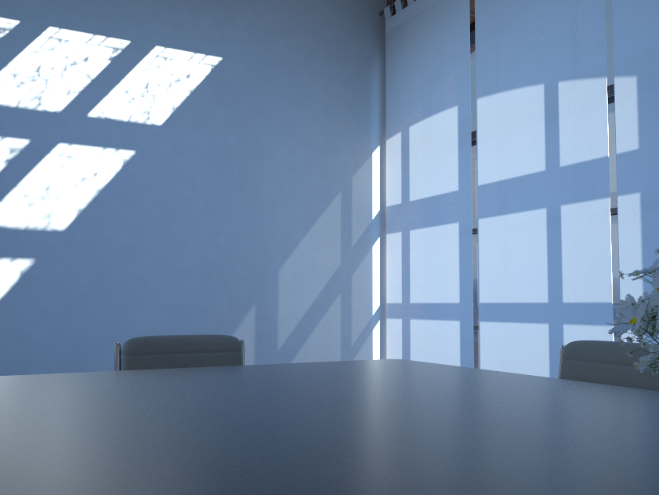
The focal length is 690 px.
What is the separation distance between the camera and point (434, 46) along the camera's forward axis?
571 centimetres

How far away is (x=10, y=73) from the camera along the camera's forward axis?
198 inches

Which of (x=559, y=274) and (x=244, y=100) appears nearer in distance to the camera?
(x=559, y=274)

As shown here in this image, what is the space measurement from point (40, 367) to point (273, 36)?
324 centimetres

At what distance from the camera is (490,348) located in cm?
494

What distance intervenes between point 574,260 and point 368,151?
257 cm

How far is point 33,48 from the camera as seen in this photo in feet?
16.7

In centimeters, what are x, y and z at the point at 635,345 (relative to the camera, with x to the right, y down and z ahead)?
(104, 33, 232)

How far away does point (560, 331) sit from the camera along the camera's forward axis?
14.3 ft

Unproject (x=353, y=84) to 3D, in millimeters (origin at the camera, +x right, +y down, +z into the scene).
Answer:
(223, -1485, 6337)

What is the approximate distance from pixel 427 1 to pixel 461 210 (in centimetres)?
187

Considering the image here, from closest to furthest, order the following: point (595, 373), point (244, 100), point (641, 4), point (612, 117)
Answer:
point (595, 373) → point (641, 4) → point (612, 117) → point (244, 100)

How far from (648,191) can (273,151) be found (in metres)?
3.12

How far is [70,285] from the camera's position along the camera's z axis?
5.10m

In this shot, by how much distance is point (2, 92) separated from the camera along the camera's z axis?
4986 mm

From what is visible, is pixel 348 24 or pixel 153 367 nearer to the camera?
pixel 153 367

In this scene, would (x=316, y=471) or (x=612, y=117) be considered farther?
(x=612, y=117)

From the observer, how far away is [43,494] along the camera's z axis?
897 millimetres

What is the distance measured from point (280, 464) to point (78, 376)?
1540mm

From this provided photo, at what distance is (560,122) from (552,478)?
3836 mm

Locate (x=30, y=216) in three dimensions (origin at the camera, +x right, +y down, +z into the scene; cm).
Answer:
(-212, -22, 501)

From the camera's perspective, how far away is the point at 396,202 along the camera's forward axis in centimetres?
614

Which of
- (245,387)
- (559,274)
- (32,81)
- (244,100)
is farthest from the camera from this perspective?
(244,100)
